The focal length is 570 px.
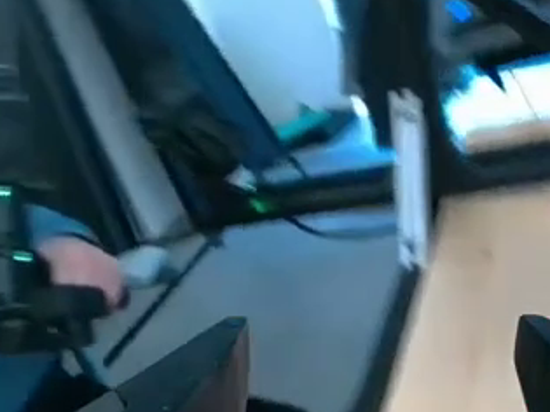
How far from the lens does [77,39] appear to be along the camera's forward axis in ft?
8.143

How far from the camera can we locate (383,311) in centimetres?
42.0

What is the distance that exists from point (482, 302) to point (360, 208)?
0.214m

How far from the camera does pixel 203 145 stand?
610 millimetres

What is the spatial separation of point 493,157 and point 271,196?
0.795 ft

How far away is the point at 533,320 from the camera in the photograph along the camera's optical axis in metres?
0.096

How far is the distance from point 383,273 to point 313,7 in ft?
9.590

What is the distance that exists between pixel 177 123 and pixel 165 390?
1.781ft

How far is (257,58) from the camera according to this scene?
3.333 m

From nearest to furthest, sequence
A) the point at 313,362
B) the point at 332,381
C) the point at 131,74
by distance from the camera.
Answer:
the point at 332,381, the point at 313,362, the point at 131,74

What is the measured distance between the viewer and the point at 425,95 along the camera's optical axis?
19.46 inches

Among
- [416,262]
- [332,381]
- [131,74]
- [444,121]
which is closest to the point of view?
[332,381]

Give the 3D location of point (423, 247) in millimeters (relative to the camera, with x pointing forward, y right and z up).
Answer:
(458, 124, -34)

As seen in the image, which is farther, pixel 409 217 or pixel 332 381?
pixel 409 217

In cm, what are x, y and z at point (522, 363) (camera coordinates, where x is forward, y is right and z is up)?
(9.6, 4.5, -2.8)

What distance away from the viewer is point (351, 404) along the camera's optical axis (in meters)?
0.345

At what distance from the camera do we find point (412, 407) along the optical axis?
1.063ft

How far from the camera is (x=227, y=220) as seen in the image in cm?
65.4

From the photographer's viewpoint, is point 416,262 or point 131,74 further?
point 131,74

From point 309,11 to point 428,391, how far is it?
3078 millimetres

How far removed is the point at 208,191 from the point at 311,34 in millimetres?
2771

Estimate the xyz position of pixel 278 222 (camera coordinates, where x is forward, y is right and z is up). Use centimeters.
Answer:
(62.7, 0.6, -1.9)
